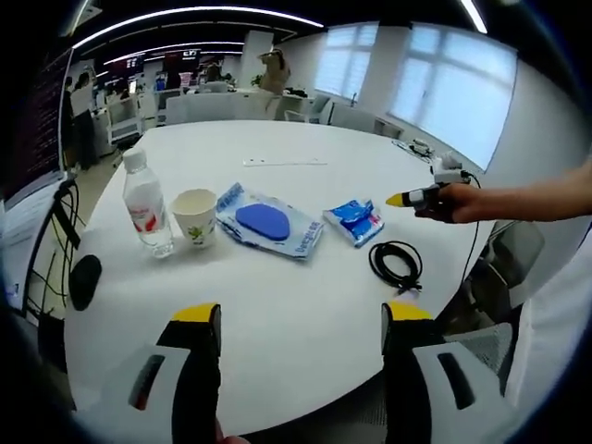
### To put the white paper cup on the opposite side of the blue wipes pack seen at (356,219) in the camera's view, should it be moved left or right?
right

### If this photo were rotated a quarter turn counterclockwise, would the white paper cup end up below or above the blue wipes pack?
below

